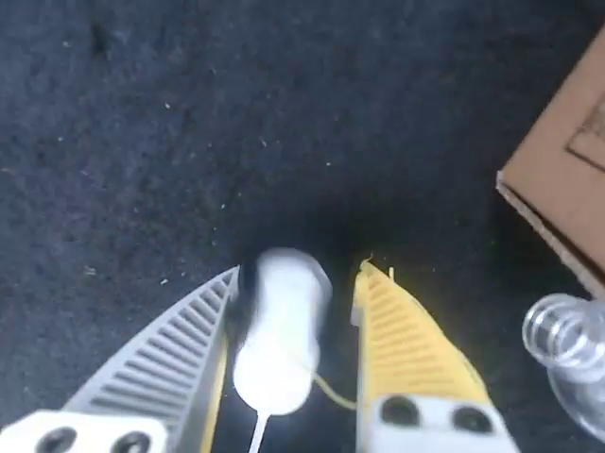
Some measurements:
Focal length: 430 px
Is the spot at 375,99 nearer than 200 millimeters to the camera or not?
Yes.
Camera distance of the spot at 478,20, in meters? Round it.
0.10 meters.
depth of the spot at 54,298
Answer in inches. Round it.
5 inches.
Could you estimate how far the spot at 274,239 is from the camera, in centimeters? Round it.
13 centimeters.
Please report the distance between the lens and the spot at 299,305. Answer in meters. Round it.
0.12 meters.
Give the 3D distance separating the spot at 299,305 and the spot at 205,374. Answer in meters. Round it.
0.03 meters.
